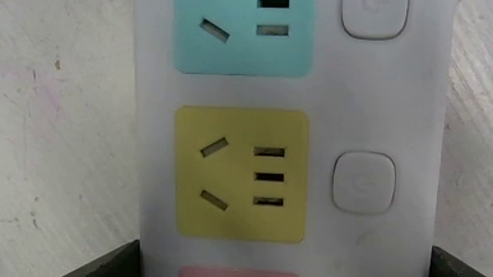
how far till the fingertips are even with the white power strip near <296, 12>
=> About 2.7 cm.
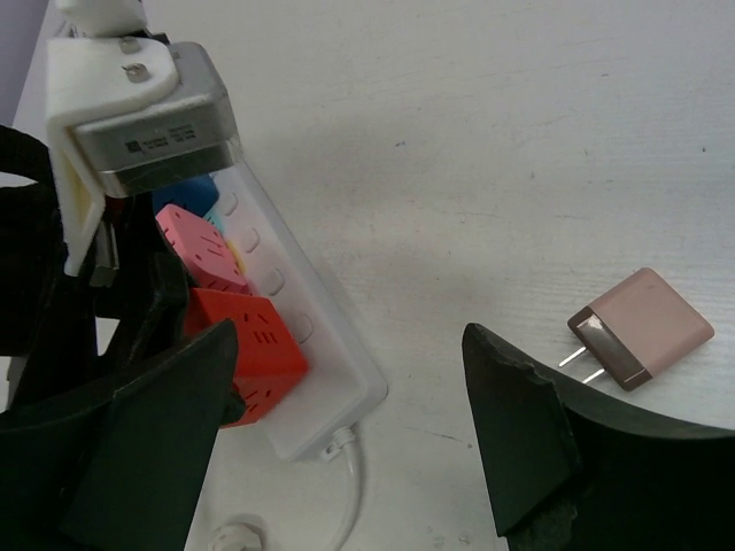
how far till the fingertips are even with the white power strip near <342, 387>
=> About 3.6 cm.
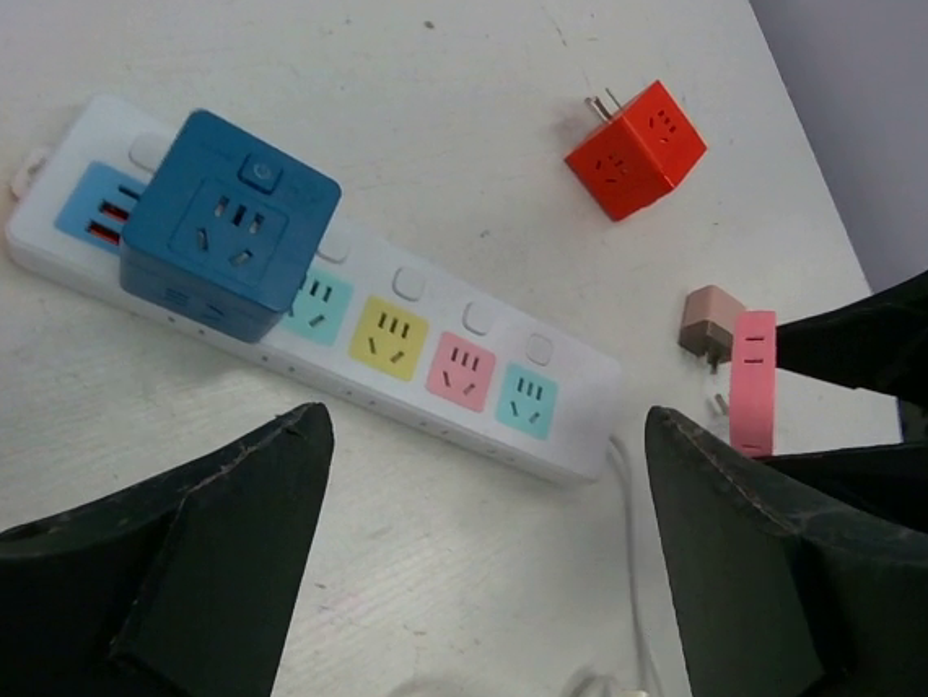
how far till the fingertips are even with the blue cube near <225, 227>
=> About 9.3 cm.
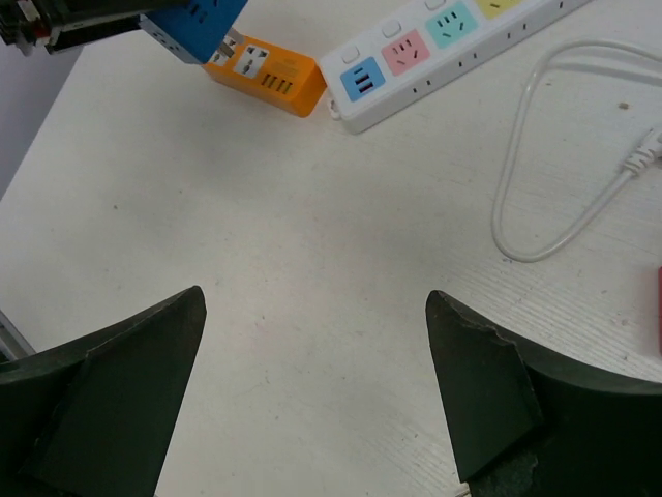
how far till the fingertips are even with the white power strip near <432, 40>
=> About 27.2 cm.
